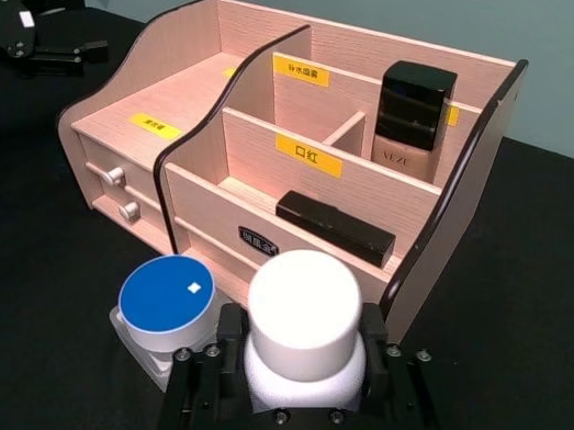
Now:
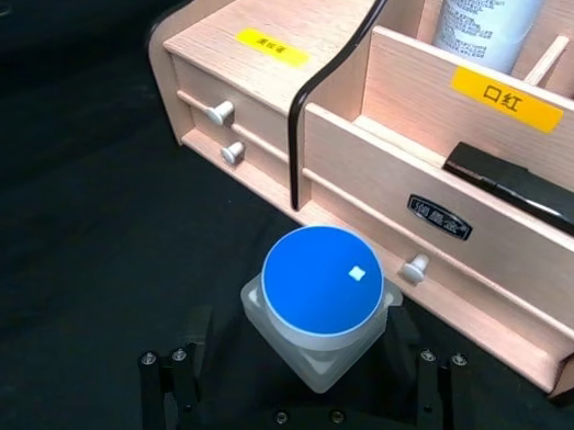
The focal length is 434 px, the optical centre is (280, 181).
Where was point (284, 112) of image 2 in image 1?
[151, 170]
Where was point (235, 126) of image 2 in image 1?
[127, 188]
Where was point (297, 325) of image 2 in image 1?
[140, 326]
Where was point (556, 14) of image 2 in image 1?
[353, 97]
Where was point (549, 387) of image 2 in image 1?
hidden
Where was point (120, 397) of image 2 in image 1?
[0, 415]
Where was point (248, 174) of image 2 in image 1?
[143, 229]
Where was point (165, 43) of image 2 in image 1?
[72, 124]
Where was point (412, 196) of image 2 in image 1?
[239, 228]
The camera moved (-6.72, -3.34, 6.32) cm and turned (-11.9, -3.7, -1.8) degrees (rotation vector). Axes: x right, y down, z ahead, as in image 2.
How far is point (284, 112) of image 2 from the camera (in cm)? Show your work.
Same point in image 1: (151, 170)
Lens distortion: small
With the camera's turn undone = (151, 170) rotated by (11.9, 3.7, 1.8) degrees = (180, 75)
Parallax in x = 180 − 284 = -104 px
Pixels from centre = 180 − 280 = -100 px
Depth = (focal length × move right − pixels from centre × move ahead) ÷ parallax = (434 × (-6.72) − (-100) × 6.32) ÷ (-104) = (-2916.48 − (-632)) ÷ (-104) = -2284.48 ÷ (-104) = 22.0 cm
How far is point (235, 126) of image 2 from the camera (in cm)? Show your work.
Same point in image 1: (127, 188)
Lens distortion: small
With the camera's turn undone = (127, 188) rotated by (11.9, 3.7, 1.8) degrees = (157, 93)
Parallax in x = 157 − 235 = -78 px
Pixels from centre = 157 − 280 = -123 px
Depth = (focal length × move right − pixels from centre × move ahead) ÷ parallax = (434 × (-6.72) − (-123) × 6.32) ÷ (-78) = (-2916.48 − (-777.36)) ÷ (-78) = -2139.12 ÷ (-78) = 27.4 cm
